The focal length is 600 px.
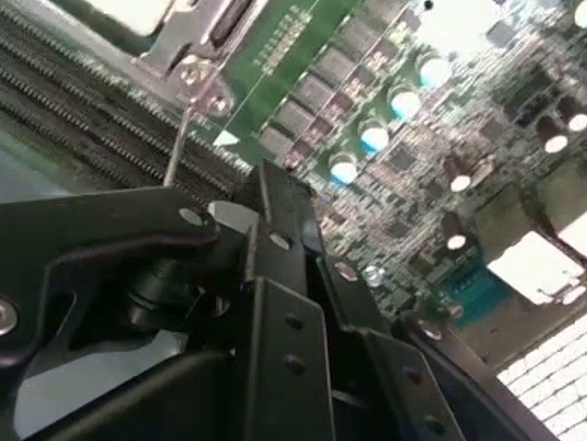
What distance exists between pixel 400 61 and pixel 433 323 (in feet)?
0.31

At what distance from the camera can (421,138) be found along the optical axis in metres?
0.20

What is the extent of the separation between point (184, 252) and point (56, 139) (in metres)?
0.13

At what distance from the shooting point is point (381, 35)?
0.18 meters

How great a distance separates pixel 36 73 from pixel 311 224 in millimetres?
117

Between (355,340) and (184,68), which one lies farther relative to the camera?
(184,68)

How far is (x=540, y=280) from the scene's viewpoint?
19.7 centimetres

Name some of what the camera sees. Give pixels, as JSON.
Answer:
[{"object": "thin wire lever", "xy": [183, 130]}]

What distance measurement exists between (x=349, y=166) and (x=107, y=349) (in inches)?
4.86

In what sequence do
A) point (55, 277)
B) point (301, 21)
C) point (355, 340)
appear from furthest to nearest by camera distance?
point (301, 21) > point (355, 340) > point (55, 277)

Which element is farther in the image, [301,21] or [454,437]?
[301,21]

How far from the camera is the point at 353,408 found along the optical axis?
0.09 meters

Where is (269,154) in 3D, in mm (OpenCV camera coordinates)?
(-8, -22, 205)

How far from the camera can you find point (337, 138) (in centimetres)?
20.1

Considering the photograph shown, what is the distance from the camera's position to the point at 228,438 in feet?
0.23

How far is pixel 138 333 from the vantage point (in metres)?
0.10

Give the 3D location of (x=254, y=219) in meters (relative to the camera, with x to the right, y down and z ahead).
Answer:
(-0.008, 0.000, 0.127)

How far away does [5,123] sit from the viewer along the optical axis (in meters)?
0.20
